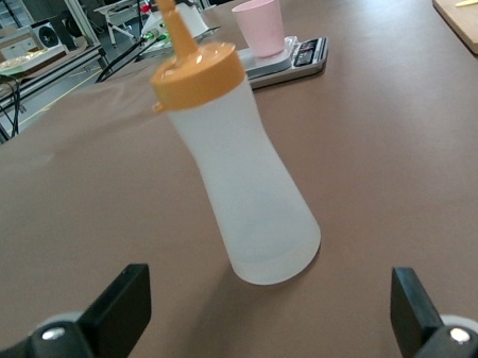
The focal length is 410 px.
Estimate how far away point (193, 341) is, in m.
0.258
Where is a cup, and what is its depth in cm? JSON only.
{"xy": [257, 16], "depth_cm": 63.1}
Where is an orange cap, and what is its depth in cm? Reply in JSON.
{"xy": [203, 72], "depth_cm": 22.2}
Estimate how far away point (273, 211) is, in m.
0.272
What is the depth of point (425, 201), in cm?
30.9
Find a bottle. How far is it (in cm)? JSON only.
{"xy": [269, 228], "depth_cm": 27.3}
